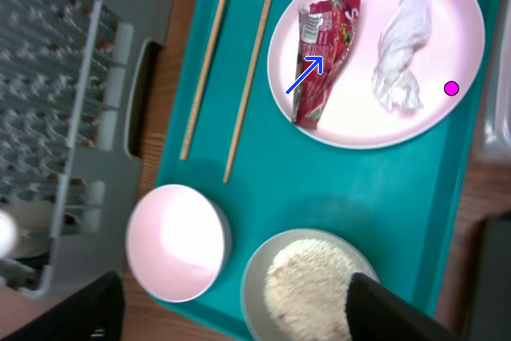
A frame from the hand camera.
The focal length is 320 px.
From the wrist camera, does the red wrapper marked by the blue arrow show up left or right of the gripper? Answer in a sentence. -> I'd say right.
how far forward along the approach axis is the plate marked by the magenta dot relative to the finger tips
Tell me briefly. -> Approx. 20.3 cm.
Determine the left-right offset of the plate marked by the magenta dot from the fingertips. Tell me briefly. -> Roughly 18.5 cm right.
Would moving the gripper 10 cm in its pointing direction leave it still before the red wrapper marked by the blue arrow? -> yes
